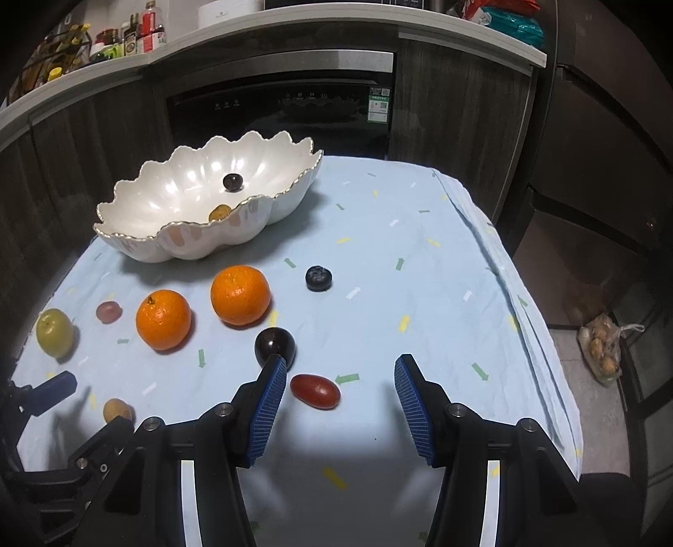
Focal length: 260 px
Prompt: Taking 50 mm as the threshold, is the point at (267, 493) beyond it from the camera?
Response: Yes.

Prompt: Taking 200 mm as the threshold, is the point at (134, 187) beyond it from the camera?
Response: Yes.

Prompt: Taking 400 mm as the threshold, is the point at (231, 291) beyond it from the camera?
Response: No.

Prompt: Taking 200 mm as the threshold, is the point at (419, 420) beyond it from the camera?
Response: No.

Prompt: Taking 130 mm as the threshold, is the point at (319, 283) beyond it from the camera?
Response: Yes.

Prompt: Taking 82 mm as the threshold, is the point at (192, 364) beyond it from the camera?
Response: Yes.

